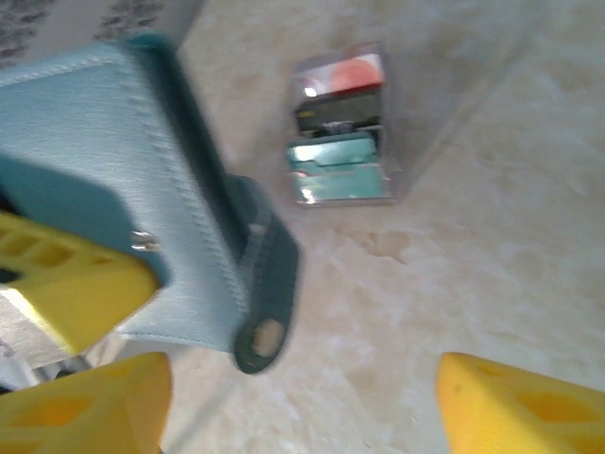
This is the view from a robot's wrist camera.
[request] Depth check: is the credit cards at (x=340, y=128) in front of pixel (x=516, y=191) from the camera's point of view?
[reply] no
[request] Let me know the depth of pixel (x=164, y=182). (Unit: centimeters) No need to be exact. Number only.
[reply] 10
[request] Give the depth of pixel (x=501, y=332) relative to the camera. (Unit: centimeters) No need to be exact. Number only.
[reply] 26
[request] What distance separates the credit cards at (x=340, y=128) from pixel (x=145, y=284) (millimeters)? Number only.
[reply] 262
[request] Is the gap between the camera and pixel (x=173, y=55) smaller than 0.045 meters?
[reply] no
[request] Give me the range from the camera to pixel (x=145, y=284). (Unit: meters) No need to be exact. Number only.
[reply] 0.12
